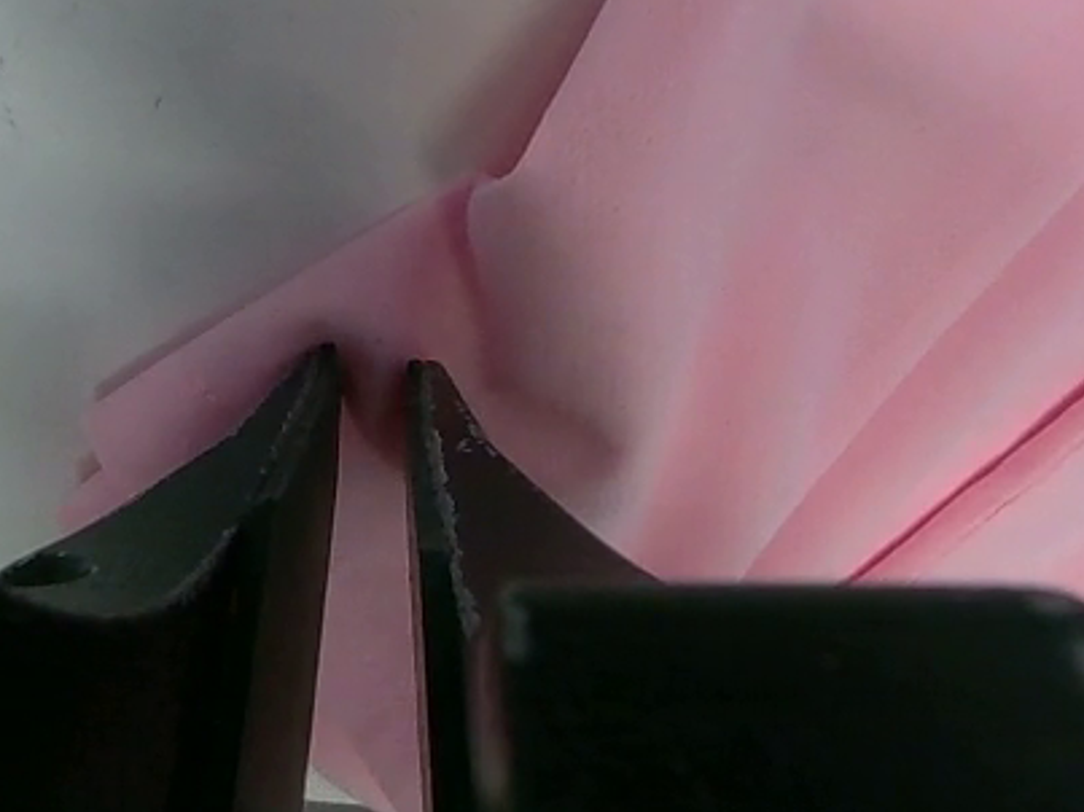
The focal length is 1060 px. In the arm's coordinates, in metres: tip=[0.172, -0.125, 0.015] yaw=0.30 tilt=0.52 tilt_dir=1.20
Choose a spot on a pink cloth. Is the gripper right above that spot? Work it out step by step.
Pink cloth: at (867, 272)
Going straight down, the gripper lands at: (356, 353)
Gap right in the picture ≈ 0.088 m
Gap up in the picture ≈ 0.001 m
Picture right, in the arm's axes = (cos(yaw), sin(yaw)) = (cos(0.30), sin(0.30)) = (0.955, 0.296)
Picture up, in the arm's axes = (-sin(yaw), cos(yaw)) = (-0.296, 0.955)
Move = gap right × picture right + gap up × picture up = 0.088 × (0.955, 0.296) + 0.001 × (-0.296, 0.955) = (0.084, 0.027) m
Goal = tip + move = (0.172, -0.125) + (0.084, 0.027) = (0.256, -0.098) m
Length of the move = √(0.084² + 0.027²) = 0.088 m
Lined up (within 0.02 m)? 0.088 ≥ 0.02, so no
